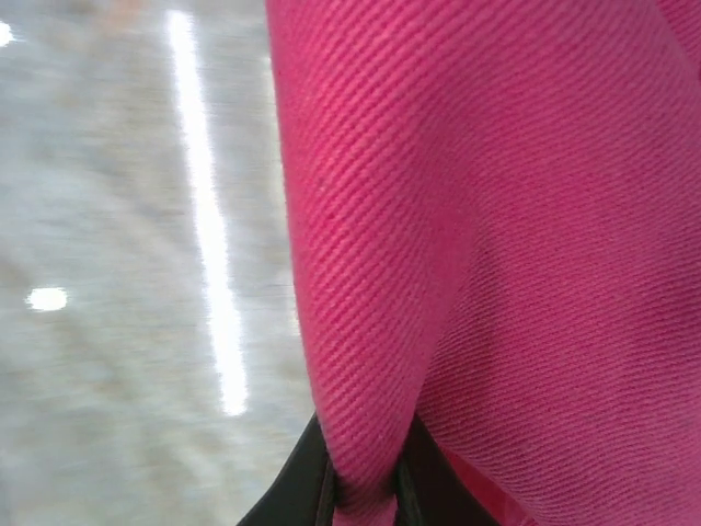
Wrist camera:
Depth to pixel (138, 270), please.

It's 0.155 m away.

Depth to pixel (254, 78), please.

It's 0.137 m away.

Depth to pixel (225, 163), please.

It's 0.144 m away.

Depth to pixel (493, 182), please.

It's 0.092 m away.

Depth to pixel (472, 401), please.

It's 0.106 m away.

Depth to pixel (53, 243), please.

It's 0.157 m away.

